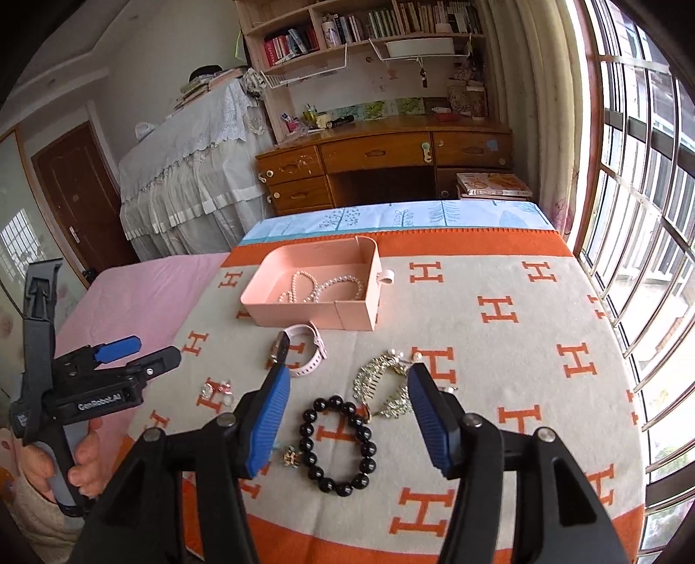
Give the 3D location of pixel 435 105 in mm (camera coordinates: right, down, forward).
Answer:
(492, -1101, 1153)

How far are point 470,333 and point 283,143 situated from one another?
1370 mm

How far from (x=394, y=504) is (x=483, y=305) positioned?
244mm

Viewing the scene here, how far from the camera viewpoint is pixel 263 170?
46.15 inches

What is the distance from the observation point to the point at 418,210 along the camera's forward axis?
1.634 ft

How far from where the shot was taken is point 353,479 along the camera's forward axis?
0.618 ft

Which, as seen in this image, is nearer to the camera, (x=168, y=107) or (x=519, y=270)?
(x=519, y=270)

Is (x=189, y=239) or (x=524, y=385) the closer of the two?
(x=524, y=385)

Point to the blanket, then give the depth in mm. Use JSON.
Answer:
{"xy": [499, 347], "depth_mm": 253}

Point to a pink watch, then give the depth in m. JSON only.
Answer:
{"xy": [300, 352], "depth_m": 0.312}

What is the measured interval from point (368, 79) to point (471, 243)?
1400mm

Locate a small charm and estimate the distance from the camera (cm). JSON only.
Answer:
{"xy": [291, 457], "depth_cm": 21.0}

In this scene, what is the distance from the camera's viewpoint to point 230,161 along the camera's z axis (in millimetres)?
1141

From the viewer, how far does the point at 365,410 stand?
0.789ft

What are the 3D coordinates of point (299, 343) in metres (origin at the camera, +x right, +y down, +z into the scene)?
(-0.060, 0.055, 0.322)

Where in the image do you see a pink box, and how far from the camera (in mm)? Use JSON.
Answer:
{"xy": [313, 313], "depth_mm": 311}

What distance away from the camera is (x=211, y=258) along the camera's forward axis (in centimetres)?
83.4

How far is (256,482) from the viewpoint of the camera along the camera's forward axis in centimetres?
20.4

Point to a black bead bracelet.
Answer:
(339, 444)

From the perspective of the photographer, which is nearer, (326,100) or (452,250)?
(452,250)

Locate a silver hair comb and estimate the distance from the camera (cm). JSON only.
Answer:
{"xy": [382, 388], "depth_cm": 25.6}

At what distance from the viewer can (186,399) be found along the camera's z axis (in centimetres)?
29.1

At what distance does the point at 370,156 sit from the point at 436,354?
101.2cm
